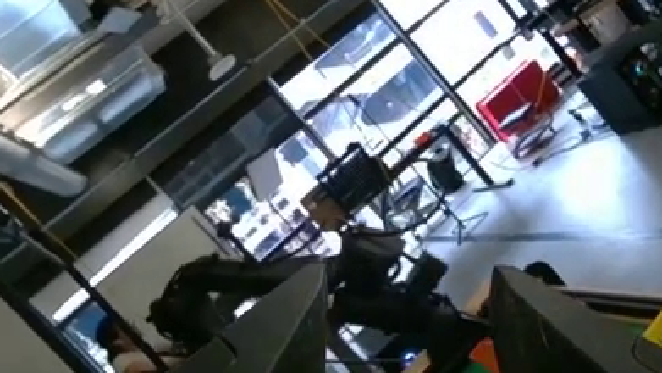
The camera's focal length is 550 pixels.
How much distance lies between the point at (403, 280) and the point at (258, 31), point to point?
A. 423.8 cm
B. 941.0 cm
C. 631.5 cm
A
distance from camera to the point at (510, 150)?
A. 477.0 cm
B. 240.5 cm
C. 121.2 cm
A
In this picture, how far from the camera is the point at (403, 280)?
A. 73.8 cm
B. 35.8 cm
A
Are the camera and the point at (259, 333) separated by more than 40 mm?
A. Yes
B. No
A
